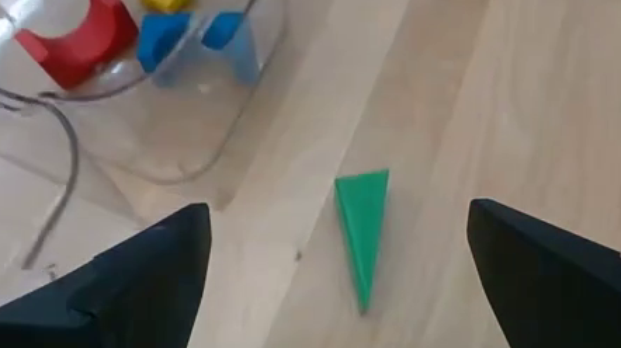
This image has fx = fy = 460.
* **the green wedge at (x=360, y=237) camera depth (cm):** 21
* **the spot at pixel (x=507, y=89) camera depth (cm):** 27
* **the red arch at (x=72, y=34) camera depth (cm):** 27
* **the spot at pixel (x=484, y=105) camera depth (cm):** 26
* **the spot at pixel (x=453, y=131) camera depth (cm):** 26
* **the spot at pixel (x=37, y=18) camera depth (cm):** 30
